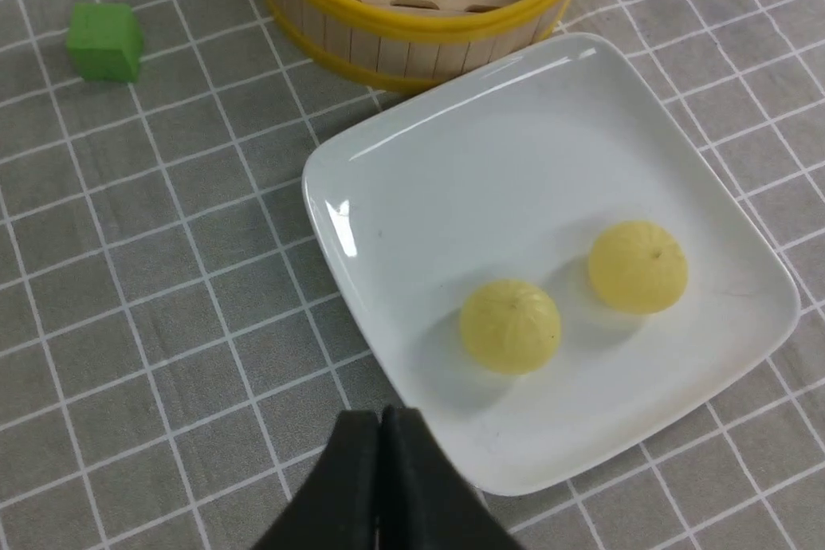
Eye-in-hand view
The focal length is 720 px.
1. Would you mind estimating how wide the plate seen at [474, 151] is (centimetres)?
I'd say 24.2 centimetres.
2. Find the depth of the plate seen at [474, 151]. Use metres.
It's 0.465 metres away.
